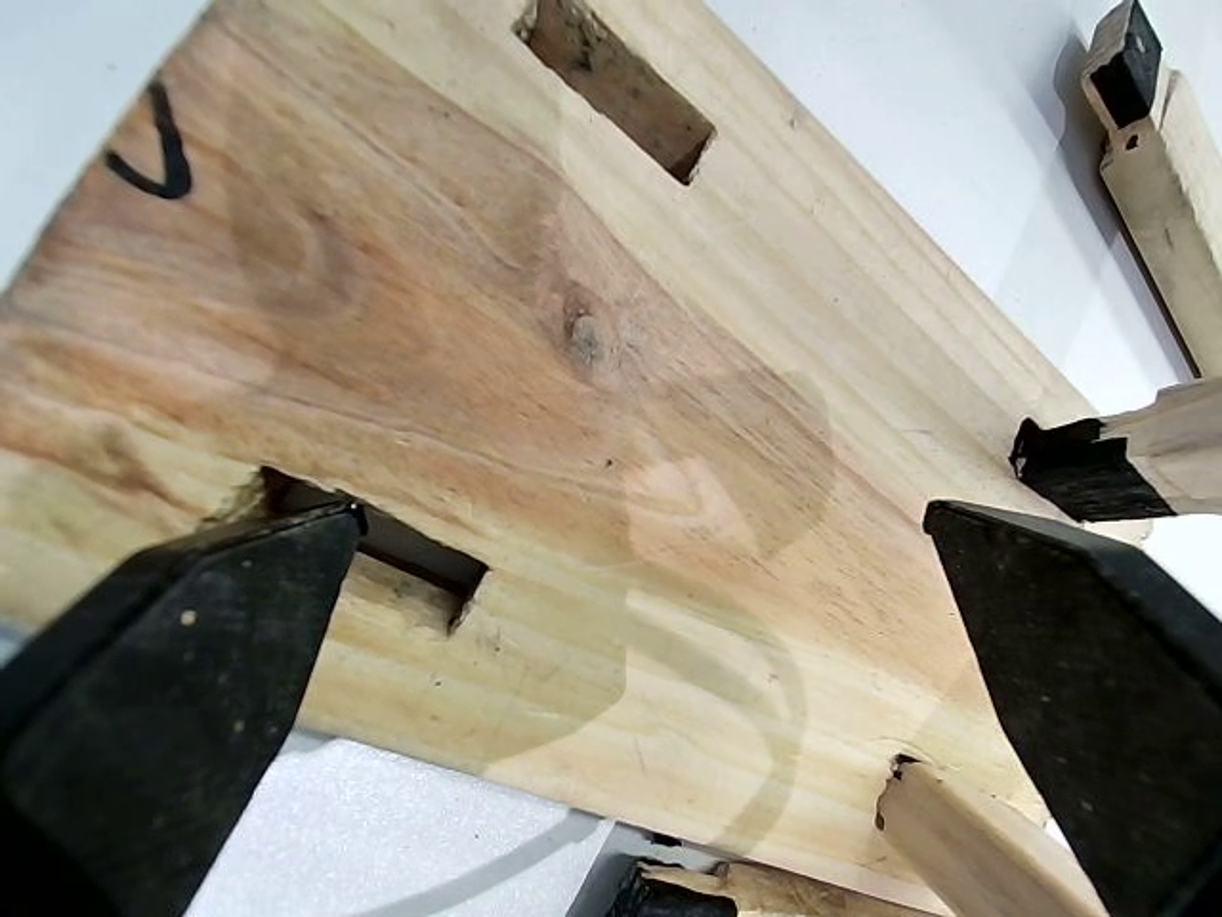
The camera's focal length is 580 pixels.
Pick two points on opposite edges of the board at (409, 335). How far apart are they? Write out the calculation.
Physical size: about 16.6 cm
Opposite edges: (48, 228), (944, 496)
Size in the image = sqrt((944 - 48)^2 + (496 - 228)^2) = 935 px
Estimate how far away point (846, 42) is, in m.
0.17
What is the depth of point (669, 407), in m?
0.11
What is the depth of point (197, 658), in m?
0.06
